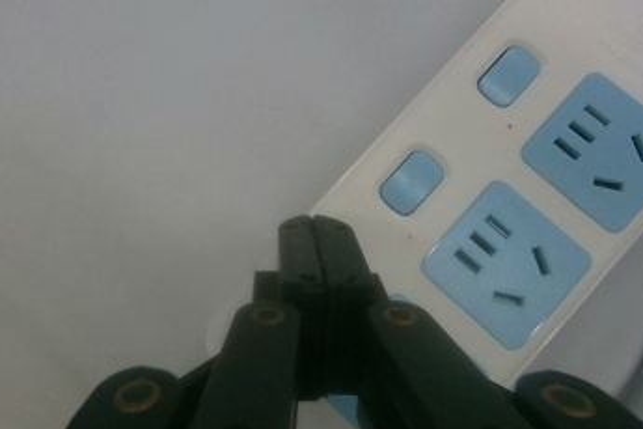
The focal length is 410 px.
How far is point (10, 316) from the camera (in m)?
0.142
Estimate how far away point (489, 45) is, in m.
0.117
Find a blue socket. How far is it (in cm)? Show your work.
Pixel: (506, 263)
Edge pixels: (457, 223), (554, 307)
Apparent span = √((554 - 457)² + (307 - 223)²) = 128 px
Physical span ≈ 3.4 cm
Depth = focal length · physical span / apparent span = 410 · 3.4 / 128 = 10.9 cm
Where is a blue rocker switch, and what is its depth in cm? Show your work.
Pixel: (410, 179)
Edge pixels: (388, 206), (436, 158)
Apparent span = √((436 - 388)² + (206 - 158)²) = 68 px
Physical span ≈ 1.9 cm
Depth = focal length · physical span / apparent span = 410 · 1.9 / 68 = 11.5 cm
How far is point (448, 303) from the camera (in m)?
0.109
